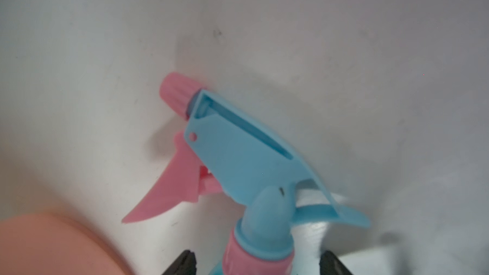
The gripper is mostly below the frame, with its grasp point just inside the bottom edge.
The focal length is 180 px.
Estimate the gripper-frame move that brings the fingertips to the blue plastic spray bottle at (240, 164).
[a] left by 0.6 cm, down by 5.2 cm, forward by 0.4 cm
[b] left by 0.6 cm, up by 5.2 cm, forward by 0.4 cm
b
